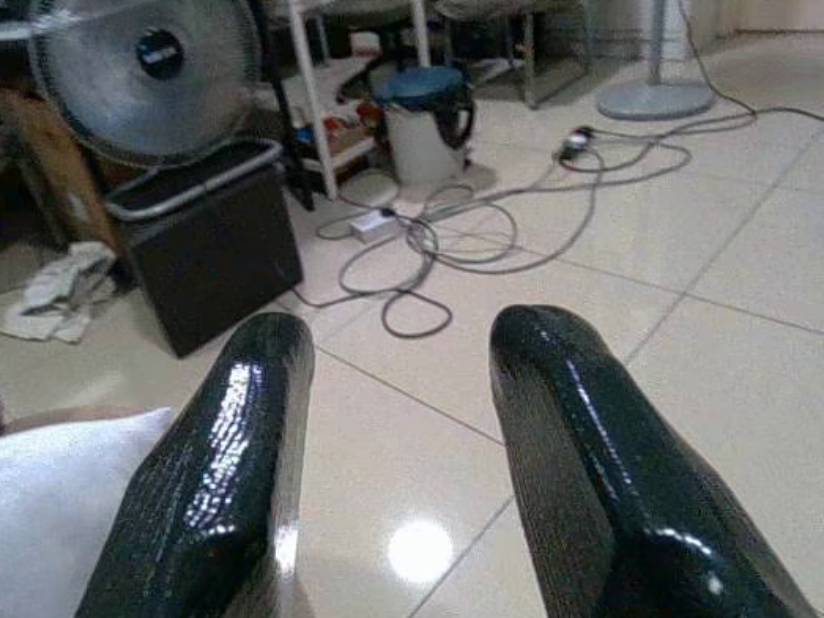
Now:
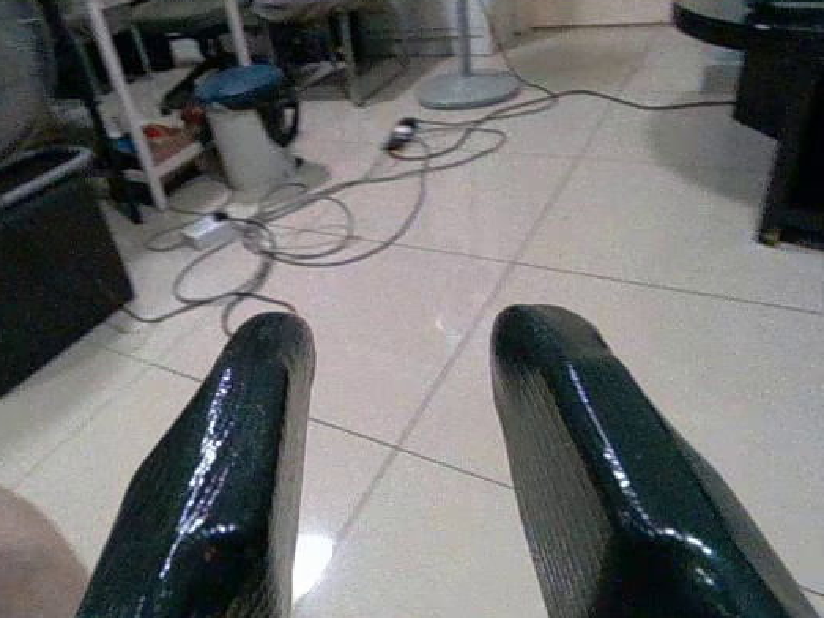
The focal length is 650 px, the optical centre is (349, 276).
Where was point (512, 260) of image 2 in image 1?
[683, 291]
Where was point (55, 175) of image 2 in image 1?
[251, 166]
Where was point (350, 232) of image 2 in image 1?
[513, 241]
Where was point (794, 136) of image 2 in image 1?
out of view
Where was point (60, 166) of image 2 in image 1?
[255, 158]
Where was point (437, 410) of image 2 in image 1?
hidden
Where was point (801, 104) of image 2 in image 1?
out of view
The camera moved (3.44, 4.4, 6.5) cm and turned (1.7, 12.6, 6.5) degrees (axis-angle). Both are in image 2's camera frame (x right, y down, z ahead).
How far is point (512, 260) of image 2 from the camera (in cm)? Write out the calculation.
In image 1: (683, 291)
Lens distortion: small
With the camera's turn undone = (683, 291) rotated by (-1.7, -12.6, -6.5) degrees = (519, 281)
Shift in y = 281 − 260 = 21 px
Pixels from centre = 281 − 276 = 5 px
Depth = (focal length × move down − pixels from centre × move ahead) / shift = (650 × 4.4 − 5 × 6.5) / 21 = (2860 − 32.5) / 21 = 2827.5 / 21 = 134.6 cm
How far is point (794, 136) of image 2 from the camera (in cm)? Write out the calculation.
In image 1: out of view, so can't triangulate
Estimated depth ≈ 111.6 cm
